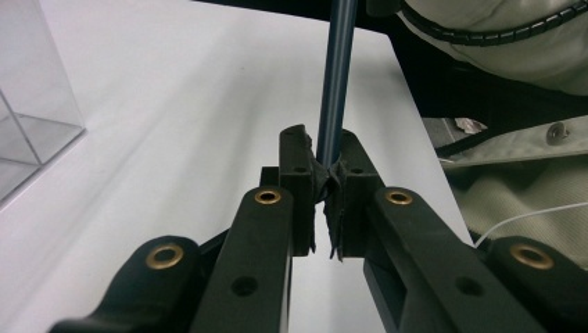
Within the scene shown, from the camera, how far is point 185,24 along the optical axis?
0.384 meters

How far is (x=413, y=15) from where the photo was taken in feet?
0.987

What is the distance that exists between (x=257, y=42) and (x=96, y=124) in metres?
0.222

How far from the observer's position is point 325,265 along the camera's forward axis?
150 millimetres

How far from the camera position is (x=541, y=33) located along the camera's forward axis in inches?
10.62

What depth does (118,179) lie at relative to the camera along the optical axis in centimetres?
17.4

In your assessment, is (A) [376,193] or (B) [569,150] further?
(B) [569,150]

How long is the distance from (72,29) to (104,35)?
34 mm

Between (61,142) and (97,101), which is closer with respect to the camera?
(61,142)

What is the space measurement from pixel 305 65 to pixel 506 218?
24.0 centimetres

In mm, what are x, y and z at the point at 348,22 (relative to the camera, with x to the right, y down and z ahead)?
(17, -43, 90)

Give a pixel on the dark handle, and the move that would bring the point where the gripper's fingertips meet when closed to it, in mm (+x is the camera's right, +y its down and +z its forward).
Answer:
(336, 83), offset (3, -32, -19)

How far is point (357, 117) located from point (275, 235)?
0.217 metres

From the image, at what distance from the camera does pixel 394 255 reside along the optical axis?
0.065 meters

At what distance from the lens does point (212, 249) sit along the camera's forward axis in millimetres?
71

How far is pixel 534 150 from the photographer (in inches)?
10.06

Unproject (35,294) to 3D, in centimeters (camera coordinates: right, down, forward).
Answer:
(-10.5, 5.3, 12.2)

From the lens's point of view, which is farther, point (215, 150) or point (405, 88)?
point (405, 88)
